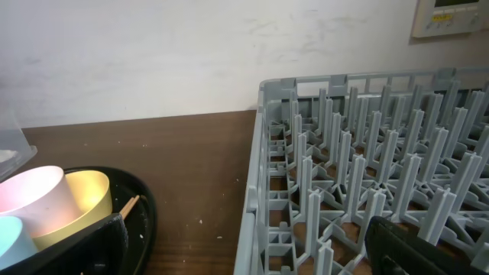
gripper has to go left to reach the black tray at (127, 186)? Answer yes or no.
Yes
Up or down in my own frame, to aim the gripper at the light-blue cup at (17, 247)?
Down
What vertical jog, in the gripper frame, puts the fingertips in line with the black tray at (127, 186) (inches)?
Down 6.3 in
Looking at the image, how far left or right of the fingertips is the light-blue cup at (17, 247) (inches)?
Left 7.7 in
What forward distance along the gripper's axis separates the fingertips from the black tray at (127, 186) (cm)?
Roughly 24.4 cm
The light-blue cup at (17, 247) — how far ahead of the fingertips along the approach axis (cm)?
Roughly 8.1 cm
